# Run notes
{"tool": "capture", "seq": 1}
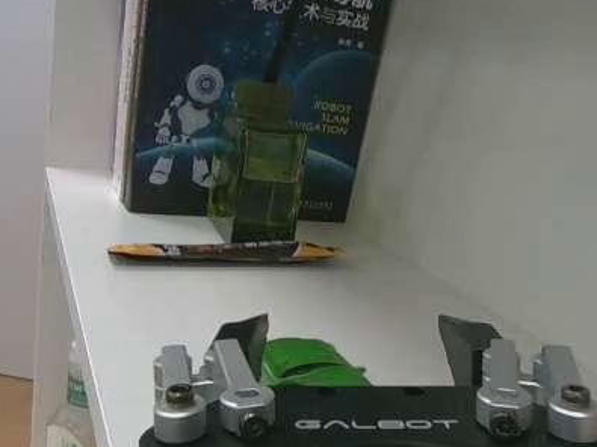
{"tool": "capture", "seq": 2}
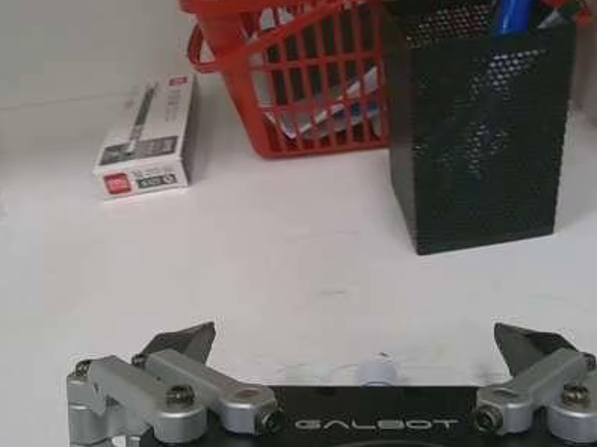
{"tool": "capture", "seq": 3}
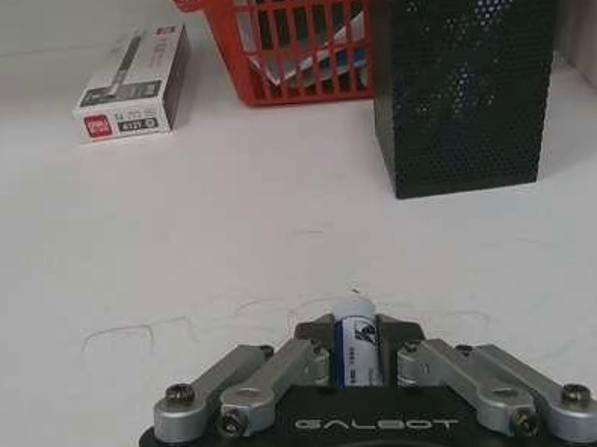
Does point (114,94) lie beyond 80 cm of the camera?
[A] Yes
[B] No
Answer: B
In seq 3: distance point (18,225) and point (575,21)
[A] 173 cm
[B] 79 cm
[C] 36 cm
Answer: C
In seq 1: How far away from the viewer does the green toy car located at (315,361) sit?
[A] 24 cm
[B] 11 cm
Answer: A
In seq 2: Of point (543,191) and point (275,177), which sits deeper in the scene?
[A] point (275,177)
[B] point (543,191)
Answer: A
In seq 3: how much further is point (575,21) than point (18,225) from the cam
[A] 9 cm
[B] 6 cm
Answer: B
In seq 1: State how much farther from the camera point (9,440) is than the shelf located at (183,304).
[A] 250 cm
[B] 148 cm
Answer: B
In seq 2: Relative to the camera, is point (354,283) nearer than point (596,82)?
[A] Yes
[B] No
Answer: A
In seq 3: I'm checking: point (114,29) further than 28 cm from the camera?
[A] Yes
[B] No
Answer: A
